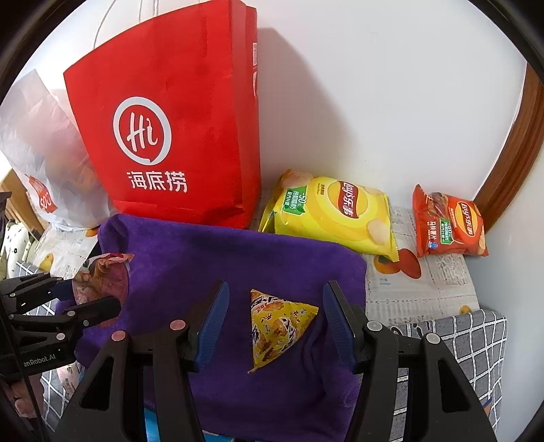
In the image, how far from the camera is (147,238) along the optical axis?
0.252m

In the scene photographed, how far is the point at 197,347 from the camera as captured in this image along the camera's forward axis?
0.065 meters

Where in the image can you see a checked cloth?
(476,340)

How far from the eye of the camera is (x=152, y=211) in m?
0.253

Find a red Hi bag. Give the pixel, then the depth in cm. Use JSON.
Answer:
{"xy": [177, 135], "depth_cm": 17.0}

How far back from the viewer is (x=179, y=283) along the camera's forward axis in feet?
0.735

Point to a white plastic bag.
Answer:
[37, 149]

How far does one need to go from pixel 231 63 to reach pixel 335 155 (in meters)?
0.214

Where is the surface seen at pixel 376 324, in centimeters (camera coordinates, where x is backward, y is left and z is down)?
(-7.6, -4.2, 4.0)

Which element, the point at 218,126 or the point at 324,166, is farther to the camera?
the point at 324,166

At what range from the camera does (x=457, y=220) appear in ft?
0.853

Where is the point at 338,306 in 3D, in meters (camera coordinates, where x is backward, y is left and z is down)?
(-0.093, -0.029, 0.036)

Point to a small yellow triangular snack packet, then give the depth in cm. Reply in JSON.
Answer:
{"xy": [275, 322], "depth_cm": 15.4}

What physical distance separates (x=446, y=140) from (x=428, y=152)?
4.3 cm

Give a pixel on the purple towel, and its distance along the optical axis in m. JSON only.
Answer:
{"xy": [221, 265], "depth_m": 0.241}

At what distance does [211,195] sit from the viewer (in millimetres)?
221

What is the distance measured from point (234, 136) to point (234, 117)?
0.71 inches

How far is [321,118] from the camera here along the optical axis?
9.83 inches

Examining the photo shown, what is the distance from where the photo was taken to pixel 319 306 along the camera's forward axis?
0.686ft

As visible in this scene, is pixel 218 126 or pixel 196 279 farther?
pixel 196 279

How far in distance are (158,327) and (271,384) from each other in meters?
0.132
